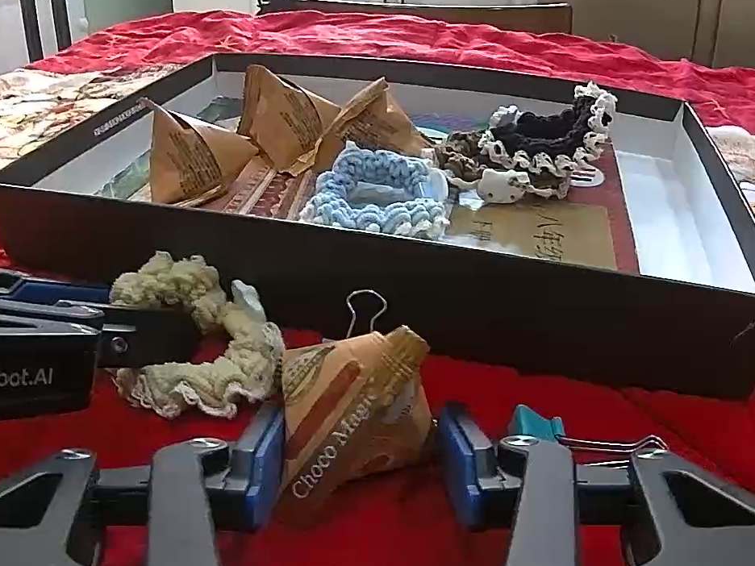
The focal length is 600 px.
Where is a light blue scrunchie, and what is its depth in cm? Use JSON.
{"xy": [334, 204], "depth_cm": 23.9}
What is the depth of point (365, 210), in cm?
23.0
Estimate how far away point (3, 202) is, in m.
0.23
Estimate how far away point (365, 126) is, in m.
0.28
